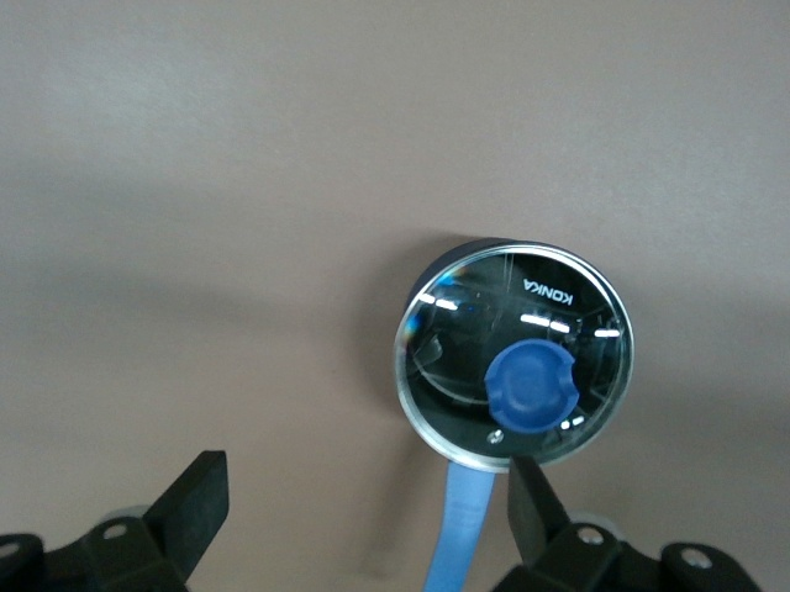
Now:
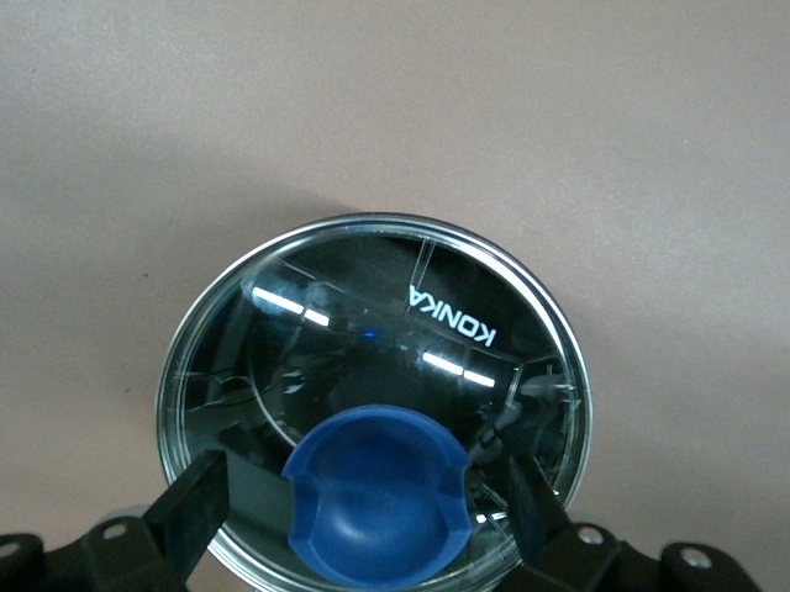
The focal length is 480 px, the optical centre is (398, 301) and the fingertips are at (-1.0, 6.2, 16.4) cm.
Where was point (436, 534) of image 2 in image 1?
[561, 400]
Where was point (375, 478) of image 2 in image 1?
[527, 377]
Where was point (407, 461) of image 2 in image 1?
[542, 369]
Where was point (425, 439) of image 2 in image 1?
[549, 356]
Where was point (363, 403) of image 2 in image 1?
[515, 341]
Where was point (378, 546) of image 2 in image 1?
[534, 413]
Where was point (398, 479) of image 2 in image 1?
[538, 378]
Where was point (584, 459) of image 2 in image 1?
[630, 374]
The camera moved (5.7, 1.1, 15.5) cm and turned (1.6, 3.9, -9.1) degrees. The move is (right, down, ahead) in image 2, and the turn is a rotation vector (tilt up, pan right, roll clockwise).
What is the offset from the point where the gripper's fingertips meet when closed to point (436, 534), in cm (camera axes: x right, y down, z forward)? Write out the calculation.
In image 1: (561, 400)
Lens distortion: small
Corrected for the turn = (561, 400) rotated by (-1.6, -3.9, 9.1) degrees = (508, 434)
Parallax in y = 434 - 534 = -100 px
Pixels from centre = 434 - 301 = 133 px
Depth = (focal length * move down - pixels from centre * move ahead) / parallax = (480 * 1.1 - 133 * 15.5) / (-100) = (528 - 2061.5) / (-100) = -1533.5 / (-100) = 15.3 cm
Right of the camera = (x - centre x) * depth / focal length = (436 - 398) * 15.3 / 480 = 1.2 cm
Down from the camera = (y - centre y) * depth / focal length = (534 - 301) * 15.3 / 480 = 7.4 cm
From the fingertips = (right, down, depth) - fingertips = (1.2, 7.4, 15.3) - (-1.0, 6.2, 16.4) = (2.2, 1.2, -1.1) cm
If I closed now, would that point be between the fingertips? maybe
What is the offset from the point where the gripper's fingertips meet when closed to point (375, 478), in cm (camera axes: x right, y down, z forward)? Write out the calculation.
In image 1: (527, 377)
Lens distortion: small
Corrected for the turn = (527, 377) rotated by (-1.6, -3.9, 9.1) degrees = (479, 406)
Parallax in x = 479 - 375 = 104 px
Pixels from centre = 479 - 398 = 81 px
Depth = (focal length * move right - pixels from centre * move ahead) / parallax = (480 * 5.7 - 81 * 15.5) / 104 = (2736 - 1255.5) / 104 = 1480.5 / 104 = 14.2 cm
Right of the camera = (x - centre x) * depth / focal length = (375 - 398) * 14.2 / 480 = -0.7 cm
Down from the camera = (y - centre y) * depth / focal length = (478 - 301) * 14.2 / 480 = 5.2 cm
From the fingertips = (right, down, depth) - fingertips = (-0.7, 5.2, 14.2) - (-1.0, 6.2, 16.4) = (0.3, -1.0, -2.2) cm
If I closed now, would that point be between the fingertips? maybe
